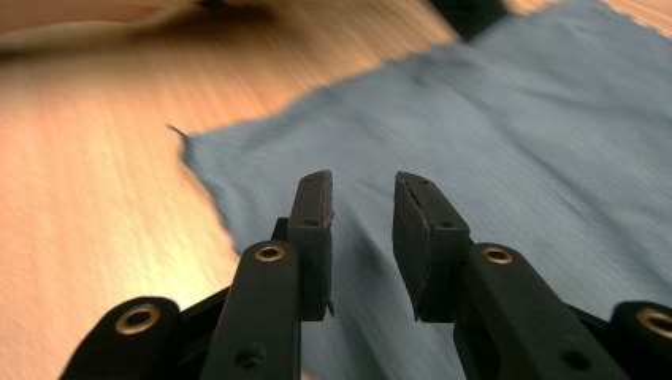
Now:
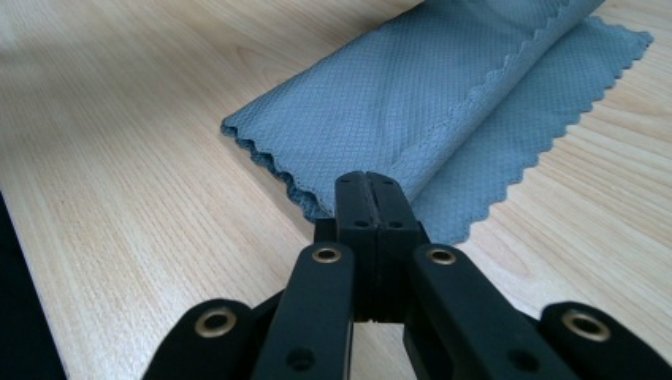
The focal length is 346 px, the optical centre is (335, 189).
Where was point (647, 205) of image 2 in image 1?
out of view
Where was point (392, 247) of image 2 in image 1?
on the gripper
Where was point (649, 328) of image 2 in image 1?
out of view
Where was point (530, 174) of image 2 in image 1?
out of view
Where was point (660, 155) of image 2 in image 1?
out of view
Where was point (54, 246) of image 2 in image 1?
out of view
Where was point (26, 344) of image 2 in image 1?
out of view
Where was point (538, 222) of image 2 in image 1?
out of view
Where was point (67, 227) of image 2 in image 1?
out of view
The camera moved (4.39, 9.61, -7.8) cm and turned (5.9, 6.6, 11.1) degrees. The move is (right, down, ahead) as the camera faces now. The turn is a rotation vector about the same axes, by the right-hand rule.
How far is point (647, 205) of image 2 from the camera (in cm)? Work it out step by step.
Same point in image 1: out of view, so can't triangulate
Depth by eye ≈ 13.9 cm
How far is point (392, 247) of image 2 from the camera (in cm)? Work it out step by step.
Same point in image 1: it moves with the camera, so can't triangulate
Depth by eye ≈ 7.6 cm
